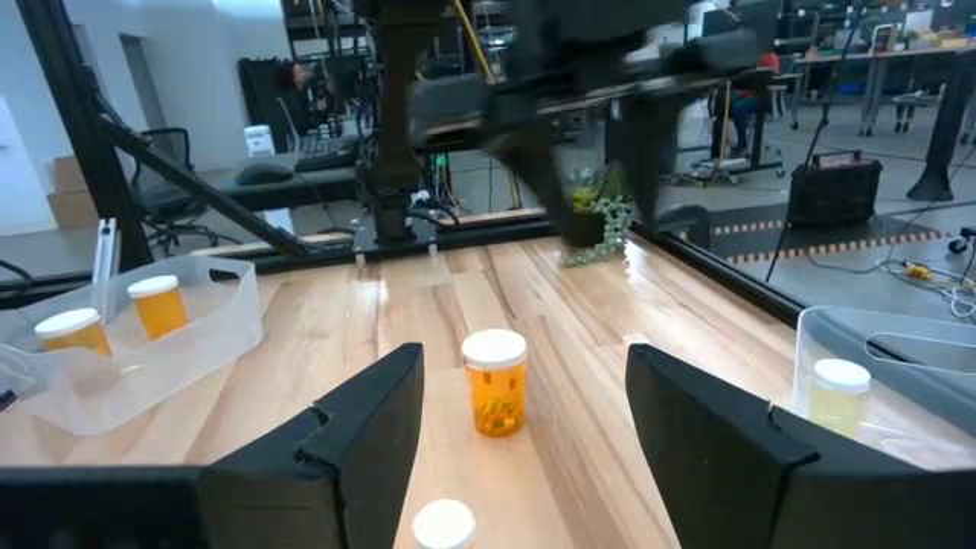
How wide does the wide bottle measure?
[1] 4.1 centimetres
[2] 2.0 centimetres
[3] 1.0 centimetres
[4] 8.5 centimetres
Answer:
1
how long is the wide bottle actually, not in the image
[1] 3.7 centimetres
[2] 16.3 centimetres
[3] 7.8 centimetres
Answer:
3
What's the range from the camera to the wide bottle?
[1] 34.0 centimetres
[2] 18.7 centimetres
[3] 61.9 centimetres
Answer:
1
